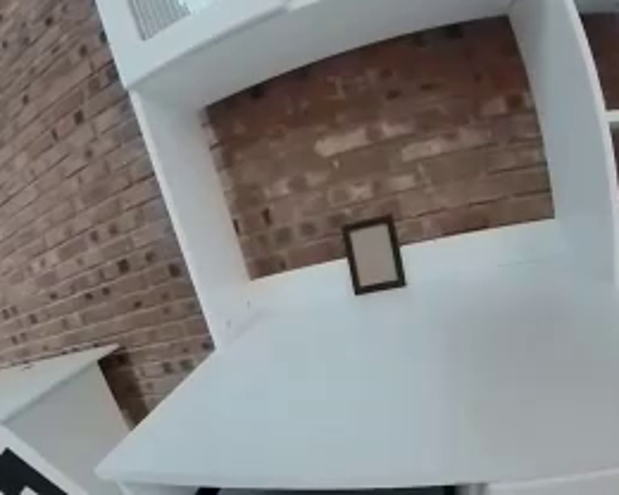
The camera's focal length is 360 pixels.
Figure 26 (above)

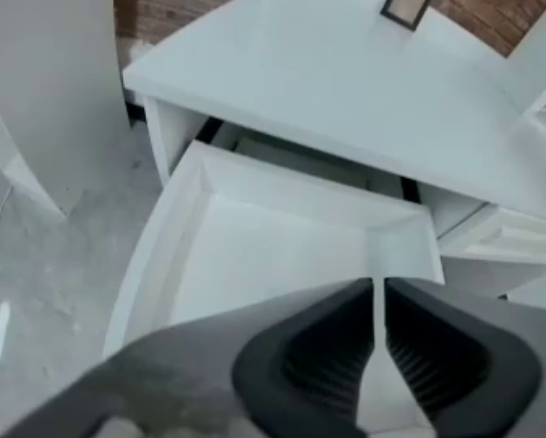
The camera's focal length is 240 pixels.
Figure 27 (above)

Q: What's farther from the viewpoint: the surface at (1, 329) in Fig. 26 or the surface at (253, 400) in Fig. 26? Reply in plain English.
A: Between the surface at (1, 329) in Fig. 26 and the surface at (253, 400) in Fig. 26, the object deeper in the scene is the surface at (1, 329) in Fig. 26.
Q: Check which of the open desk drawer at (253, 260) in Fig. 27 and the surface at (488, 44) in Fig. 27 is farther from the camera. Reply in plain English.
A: Of the open desk drawer at (253, 260) in Fig. 27 and the surface at (488, 44) in Fig. 27, the more remote from the camera is the surface at (488, 44) in Fig. 27.
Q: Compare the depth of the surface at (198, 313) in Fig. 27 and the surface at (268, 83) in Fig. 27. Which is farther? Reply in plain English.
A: Between the surface at (268, 83) in Fig. 27 and the surface at (198, 313) in Fig. 27, the one that lies farther from the camera is the surface at (198, 313) in Fig. 27.
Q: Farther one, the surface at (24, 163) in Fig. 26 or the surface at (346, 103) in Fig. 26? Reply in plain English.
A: Comparing the surface at (24, 163) in Fig. 26 with the surface at (346, 103) in Fig. 26, the object at greater depth is the surface at (24, 163) in Fig. 26.
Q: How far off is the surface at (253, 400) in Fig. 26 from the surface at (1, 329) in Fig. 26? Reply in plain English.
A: The Euclidean distance from the surface at (1, 329) in Fig. 26 to the surface at (253, 400) in Fig. 26 measures 1464 mm.
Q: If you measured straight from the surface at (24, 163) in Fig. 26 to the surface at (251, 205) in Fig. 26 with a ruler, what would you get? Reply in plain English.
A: distance from the surface at (24, 163) in Fig. 26 to the surface at (251, 205) in Fig. 26 is roughly 828 mm
